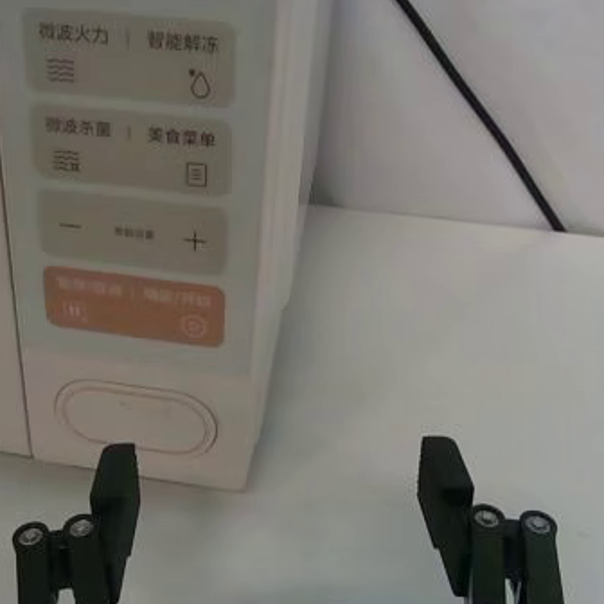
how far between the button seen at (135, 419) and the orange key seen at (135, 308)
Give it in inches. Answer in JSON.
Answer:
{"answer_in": 1.8}
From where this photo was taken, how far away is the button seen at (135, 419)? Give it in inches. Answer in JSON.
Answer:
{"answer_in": 9.5}
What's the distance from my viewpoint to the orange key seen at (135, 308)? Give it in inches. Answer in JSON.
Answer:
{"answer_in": 8.7}
